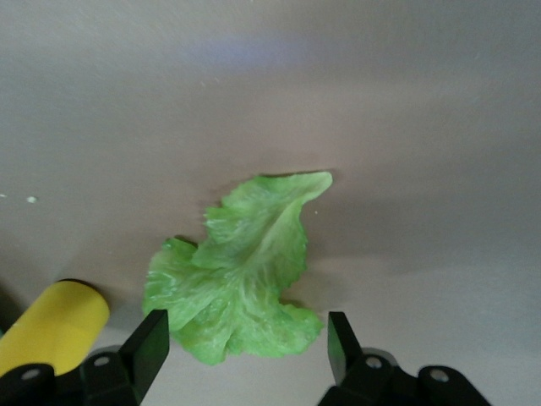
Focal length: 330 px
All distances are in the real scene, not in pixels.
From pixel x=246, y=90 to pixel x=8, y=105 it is 4.8 in.
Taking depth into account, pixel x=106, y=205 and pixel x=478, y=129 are 8.0 in apart.
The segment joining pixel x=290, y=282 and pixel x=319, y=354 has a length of 3.8 in.
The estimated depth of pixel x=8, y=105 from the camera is 6.5 in.
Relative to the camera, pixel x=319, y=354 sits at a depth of 9.9 in.
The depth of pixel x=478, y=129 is 6.0 in.
